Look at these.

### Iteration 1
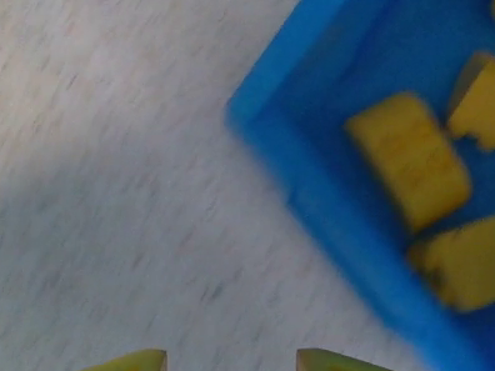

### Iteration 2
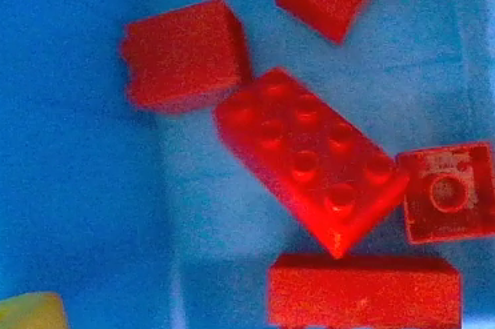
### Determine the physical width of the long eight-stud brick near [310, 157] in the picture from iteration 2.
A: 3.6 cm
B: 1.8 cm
A

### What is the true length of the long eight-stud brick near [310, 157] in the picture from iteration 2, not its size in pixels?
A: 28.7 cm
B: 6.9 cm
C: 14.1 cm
B

